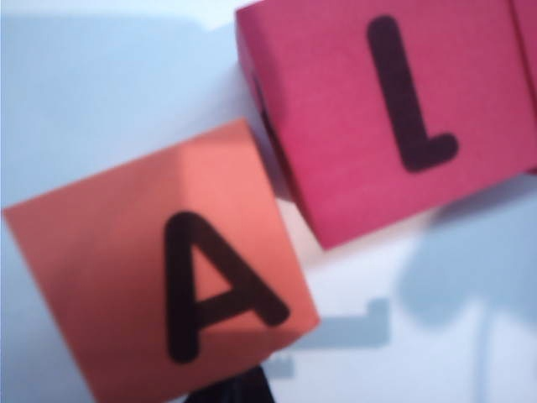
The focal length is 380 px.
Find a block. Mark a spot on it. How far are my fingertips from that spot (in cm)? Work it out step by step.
Where the fingertips would meet: pixel (238, 355), depth ≈ 9.5 cm
Block: pixel (161, 259), depth ≈ 7.7 cm
Ahead = object depth - fingertip depth = 7.7 - 9.5 = -1.8 cm
Right of the fingertips ≈ -1.4 cm
Down from the fingertips ≈ -2.6 cm
Distance = sqrt(ahead^2 + right^2 + down^2) = sqrt((-1.8)^2 + (-1.4)^2 + (-2.6)^2) = 3.5 cm
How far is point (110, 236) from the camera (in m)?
0.075
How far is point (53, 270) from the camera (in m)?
0.074
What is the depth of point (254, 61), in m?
0.077
